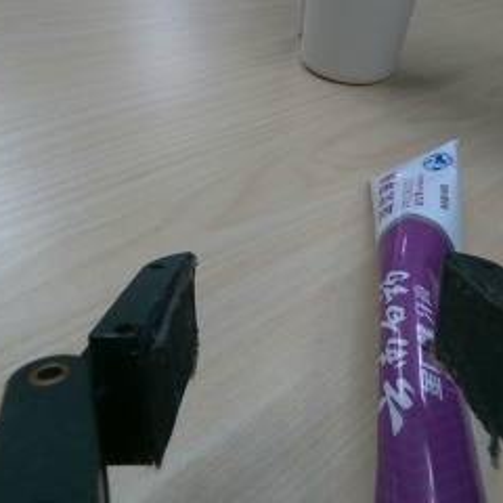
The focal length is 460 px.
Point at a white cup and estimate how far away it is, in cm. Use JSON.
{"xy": [353, 28], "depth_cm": 28.7}
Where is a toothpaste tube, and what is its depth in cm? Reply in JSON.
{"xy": [426, 464], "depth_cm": 10.3}
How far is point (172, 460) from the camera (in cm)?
12.6
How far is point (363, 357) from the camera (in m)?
0.16
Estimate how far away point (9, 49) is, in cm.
30.1
